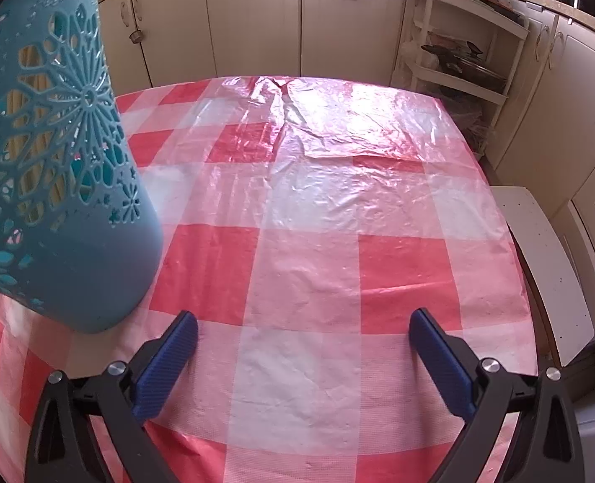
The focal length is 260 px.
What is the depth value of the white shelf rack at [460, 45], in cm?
Approximately 55.4 centimetres.
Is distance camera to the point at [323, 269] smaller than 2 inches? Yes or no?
No.
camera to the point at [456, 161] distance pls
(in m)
It's roughly 0.175 metres from the lens.
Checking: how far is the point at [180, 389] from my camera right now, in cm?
The camera is 9.4 centimetres from the point at [180, 389].
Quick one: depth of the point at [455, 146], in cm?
Its depth is about 18.7 centimetres.
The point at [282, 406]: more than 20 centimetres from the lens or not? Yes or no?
No.
